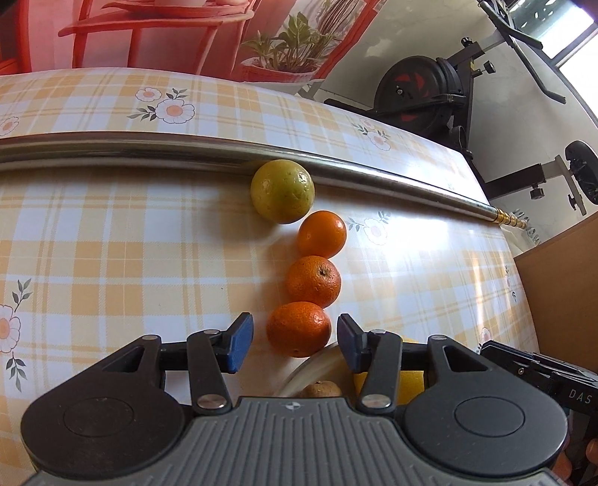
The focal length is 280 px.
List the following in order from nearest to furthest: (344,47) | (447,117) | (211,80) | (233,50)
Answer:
(211,80) → (233,50) → (344,47) → (447,117)

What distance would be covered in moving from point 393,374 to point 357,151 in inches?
11.55

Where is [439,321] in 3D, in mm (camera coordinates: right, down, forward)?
(153, 71, 258)

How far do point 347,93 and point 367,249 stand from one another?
1355 mm

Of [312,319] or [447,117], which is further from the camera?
[447,117]

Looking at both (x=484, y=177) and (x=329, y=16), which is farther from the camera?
(x=484, y=177)

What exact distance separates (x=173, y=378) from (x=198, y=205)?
12.0 centimetres

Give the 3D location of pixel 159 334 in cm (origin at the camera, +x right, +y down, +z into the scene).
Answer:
(-8.0, 4.8, 14.7)

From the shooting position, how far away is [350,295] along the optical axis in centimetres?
22.1

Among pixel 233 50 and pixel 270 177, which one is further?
pixel 233 50

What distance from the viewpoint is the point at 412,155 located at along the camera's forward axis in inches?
15.10

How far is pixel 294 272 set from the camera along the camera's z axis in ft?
0.597

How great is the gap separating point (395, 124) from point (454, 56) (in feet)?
1.452

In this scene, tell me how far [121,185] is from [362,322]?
0.214 meters

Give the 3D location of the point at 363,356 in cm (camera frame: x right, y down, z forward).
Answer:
(2.7, 4.0, 10.1)

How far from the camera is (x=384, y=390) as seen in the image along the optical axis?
6.4 centimetres

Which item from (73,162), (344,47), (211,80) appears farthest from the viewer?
(344,47)

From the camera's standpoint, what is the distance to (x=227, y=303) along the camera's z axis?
0.575ft

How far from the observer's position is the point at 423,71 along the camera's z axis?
3.065ft

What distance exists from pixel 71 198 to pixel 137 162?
57 mm

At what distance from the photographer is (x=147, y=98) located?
0.699 ft

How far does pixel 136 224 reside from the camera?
6.56 inches

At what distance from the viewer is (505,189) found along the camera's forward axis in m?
0.718
